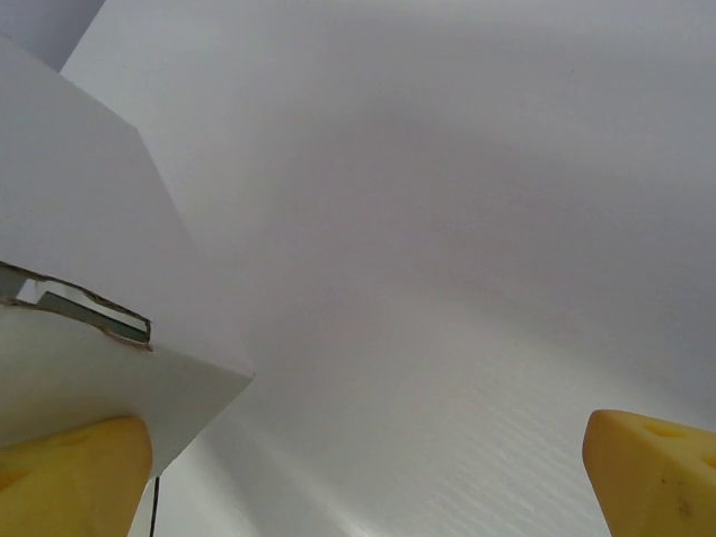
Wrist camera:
Prompt: Report the depth value at the spot at pixel (595,513).
Response: roughly 6.8 in

Prompt: What's the depth of the spot at pixel (540,446) in this frame?
Response: roughly 7.4 in

Prompt: From where this photo was taken, how far away is the spot at pixel (202,160)?
Response: roughly 13.7 in

Prompt: What distance is the spot at pixel (568,76) from the camera at?
Response: roughly 9.3 in

Prompt: Let me check the distance from the spot at pixel (540,446) to the spot at pixel (568,76).
Response: roughly 7.5 in

Prompt: Q: distance between the spot at pixel (333,88) and the spot at pixel (595,513)?
Response: roughly 11.3 in

